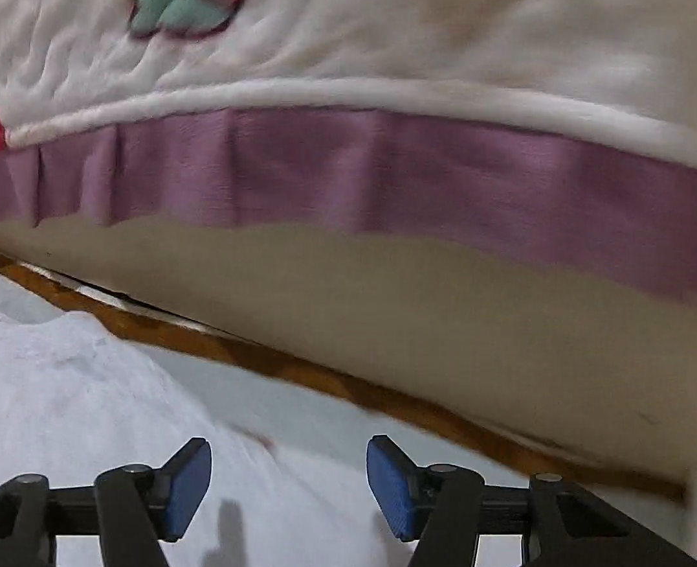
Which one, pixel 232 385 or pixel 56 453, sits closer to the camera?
pixel 56 453

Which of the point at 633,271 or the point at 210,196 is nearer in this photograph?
the point at 633,271

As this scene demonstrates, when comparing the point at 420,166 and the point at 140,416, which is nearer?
the point at 420,166

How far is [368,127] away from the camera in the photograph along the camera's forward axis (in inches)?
6.20

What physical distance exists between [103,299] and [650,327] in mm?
268

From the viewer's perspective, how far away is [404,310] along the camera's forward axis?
20.4cm

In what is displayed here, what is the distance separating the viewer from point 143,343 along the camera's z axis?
22.6 cm

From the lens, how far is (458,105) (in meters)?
0.146

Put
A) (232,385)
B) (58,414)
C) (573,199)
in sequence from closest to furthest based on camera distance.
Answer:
(573,199) < (58,414) < (232,385)

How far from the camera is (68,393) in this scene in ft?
0.629

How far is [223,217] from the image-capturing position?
194 millimetres

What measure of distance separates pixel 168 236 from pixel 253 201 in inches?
2.10

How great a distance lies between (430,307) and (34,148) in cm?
20.6

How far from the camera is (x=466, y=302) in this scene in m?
0.194

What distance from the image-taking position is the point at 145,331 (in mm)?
231

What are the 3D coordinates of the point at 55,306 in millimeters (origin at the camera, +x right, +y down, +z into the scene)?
(-158, 9, 232)

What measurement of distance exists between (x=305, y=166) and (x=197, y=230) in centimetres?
6.5

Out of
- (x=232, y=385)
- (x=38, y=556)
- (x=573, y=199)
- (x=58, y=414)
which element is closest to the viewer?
(x=38, y=556)

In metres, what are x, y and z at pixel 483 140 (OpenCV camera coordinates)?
(0.044, -0.046, 0.148)

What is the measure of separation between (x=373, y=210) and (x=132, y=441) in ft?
0.440

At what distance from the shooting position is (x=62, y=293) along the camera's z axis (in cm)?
24.0

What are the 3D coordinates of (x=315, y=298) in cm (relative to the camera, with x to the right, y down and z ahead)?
(-1.4, 0.6, 21.3)

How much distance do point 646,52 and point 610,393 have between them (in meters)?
0.148
